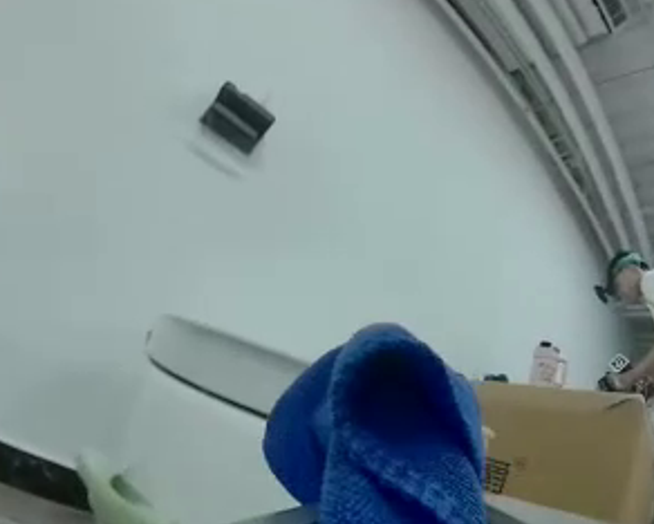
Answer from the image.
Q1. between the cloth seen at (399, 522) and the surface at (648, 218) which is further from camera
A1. The surface at (648, 218).

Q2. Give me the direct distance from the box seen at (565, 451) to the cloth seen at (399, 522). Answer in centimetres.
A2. Roughly 70 centimetres.

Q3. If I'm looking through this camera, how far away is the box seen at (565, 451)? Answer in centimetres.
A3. Roughly 49 centimetres.

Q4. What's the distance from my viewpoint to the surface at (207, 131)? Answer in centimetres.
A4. Roughly 95 centimetres.

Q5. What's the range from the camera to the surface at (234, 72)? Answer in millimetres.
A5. Roughly 1016 millimetres.

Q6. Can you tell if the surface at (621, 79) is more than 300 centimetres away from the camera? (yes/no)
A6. No.

